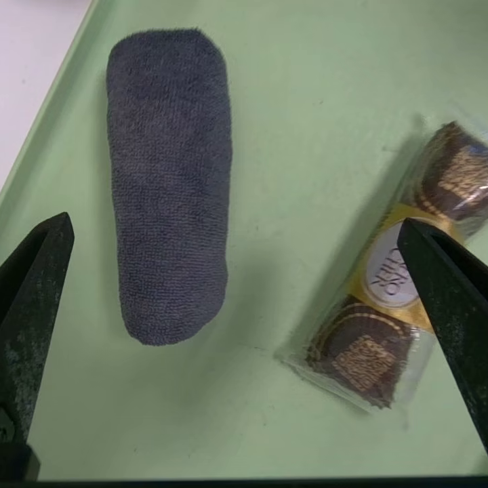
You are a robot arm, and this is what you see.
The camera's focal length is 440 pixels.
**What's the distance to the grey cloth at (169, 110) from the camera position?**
16.5 cm

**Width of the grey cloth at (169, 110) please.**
4.7 cm

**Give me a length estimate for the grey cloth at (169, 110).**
12.2 cm

